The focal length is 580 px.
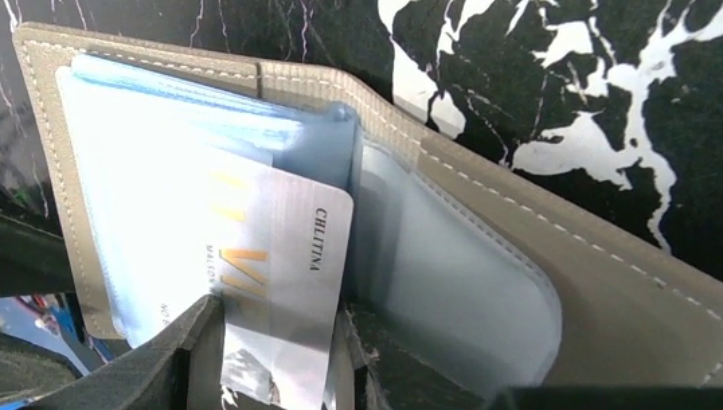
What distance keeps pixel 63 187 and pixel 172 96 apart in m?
0.05

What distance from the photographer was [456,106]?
0.11m

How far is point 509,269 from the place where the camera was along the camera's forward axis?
106 millimetres

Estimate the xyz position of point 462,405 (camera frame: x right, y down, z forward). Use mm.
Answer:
(13, 27, 77)

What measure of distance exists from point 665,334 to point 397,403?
0.05 m

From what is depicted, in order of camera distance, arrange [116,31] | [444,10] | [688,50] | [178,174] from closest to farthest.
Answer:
[688,50] < [444,10] < [178,174] < [116,31]

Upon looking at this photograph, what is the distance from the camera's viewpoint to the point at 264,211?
12.6 cm

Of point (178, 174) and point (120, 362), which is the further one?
point (178, 174)

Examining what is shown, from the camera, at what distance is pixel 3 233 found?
0.551 feet

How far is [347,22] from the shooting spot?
117 mm

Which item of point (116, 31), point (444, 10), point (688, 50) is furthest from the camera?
point (116, 31)

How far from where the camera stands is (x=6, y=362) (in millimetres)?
148

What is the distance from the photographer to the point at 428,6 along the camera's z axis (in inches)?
4.07

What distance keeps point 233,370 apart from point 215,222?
0.05m

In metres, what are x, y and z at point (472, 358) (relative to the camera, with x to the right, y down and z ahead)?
(0.022, 0.031, 0.120)

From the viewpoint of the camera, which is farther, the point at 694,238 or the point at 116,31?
the point at 116,31

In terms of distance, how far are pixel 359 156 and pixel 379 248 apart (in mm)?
20

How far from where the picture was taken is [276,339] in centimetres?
14.9

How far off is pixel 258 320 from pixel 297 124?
56 millimetres

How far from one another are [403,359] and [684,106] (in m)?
0.06

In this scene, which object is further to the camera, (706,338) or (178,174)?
(178,174)

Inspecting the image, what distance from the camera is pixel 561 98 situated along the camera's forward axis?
9.4cm

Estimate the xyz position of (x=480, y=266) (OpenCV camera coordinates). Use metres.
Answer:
(0.022, 0.012, 0.110)
